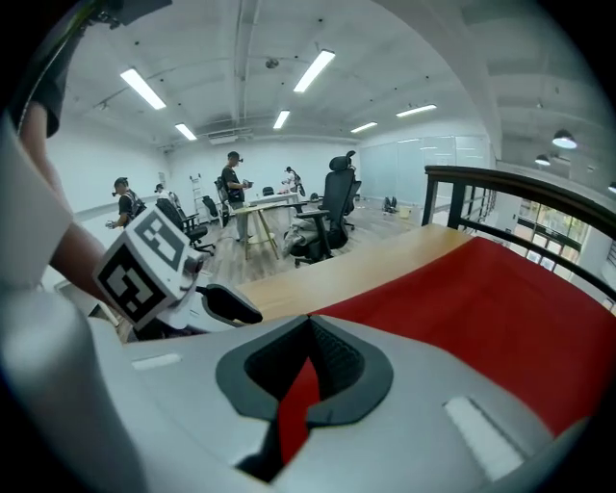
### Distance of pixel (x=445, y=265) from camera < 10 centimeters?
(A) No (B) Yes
A

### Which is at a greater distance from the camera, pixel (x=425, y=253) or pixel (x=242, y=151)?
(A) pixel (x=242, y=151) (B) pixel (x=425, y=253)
A

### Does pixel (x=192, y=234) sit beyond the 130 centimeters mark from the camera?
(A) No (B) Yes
B

